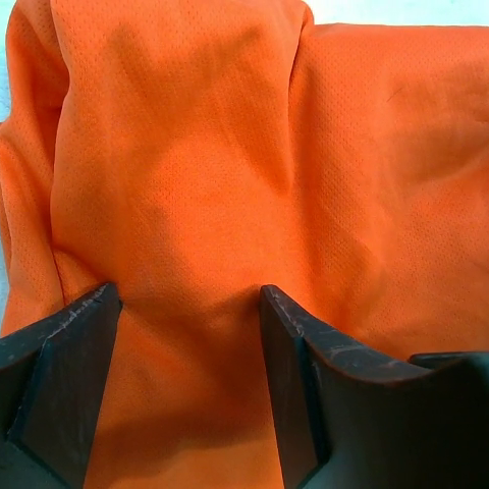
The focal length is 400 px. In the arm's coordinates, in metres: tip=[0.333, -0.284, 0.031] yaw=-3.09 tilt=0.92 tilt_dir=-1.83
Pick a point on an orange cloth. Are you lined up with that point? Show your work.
Orange cloth: pixel (196, 153)
Going straight down, the gripper lands at: (186, 293)
Error right in the image ≈ 0.000 m
Error up in the image ≈ 0.050 m
Image right, in the arm's axes = (cos(yaw), sin(yaw)) = (cos(-3.09), sin(-3.09)) = (-0.999, -0.052)
Image up, in the arm's axes = (-sin(yaw), cos(yaw)) = (0.052, -0.999)
Move = error right * image right + error up * image up = 0.000 * (-0.999, -0.052) + 0.050 * (0.052, -0.999) = (0.003, -0.050) m
New position = tip + move = (0.333, -0.284) + (0.003, -0.050) = (0.336, -0.334) m
Length of the move = sqrt(0.003^2 + (-0.050)^2) = 0.050 m
Lined up (within 0.02 m)? 0.050 >= 0.02, so no
